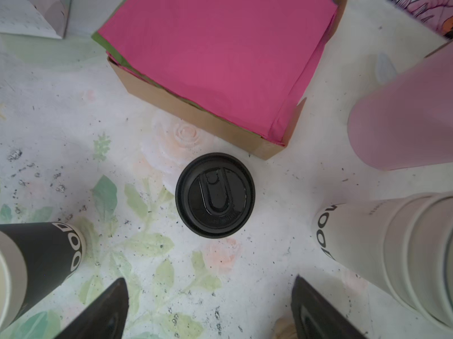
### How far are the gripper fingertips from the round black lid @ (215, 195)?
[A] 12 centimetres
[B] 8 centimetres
[A] 12 centimetres

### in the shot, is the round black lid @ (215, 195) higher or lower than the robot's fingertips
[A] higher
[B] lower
[A] higher

